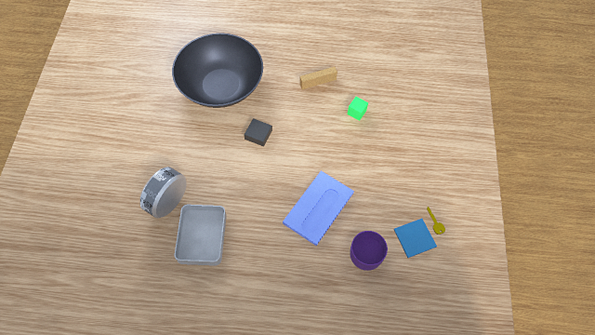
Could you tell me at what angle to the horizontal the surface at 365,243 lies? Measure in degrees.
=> 1 deg
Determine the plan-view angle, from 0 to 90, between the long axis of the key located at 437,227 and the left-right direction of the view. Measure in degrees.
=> 69 deg
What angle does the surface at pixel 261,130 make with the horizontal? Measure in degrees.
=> 1 deg
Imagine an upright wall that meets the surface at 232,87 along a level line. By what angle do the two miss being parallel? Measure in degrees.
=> 89 deg
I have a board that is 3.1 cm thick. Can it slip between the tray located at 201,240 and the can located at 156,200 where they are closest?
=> No
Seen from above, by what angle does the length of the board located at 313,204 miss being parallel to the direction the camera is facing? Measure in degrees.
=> 33 deg
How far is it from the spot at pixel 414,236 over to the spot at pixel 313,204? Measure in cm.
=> 18.2 cm
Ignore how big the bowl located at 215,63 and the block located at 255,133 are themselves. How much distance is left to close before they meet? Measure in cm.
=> 3.9 cm
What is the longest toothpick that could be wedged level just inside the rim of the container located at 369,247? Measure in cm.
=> 5.6 cm
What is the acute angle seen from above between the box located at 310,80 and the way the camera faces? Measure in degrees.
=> 68 deg
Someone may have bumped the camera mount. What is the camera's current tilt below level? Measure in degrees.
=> 63 deg
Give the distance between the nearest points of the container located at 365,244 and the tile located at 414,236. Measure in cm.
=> 3.4 cm
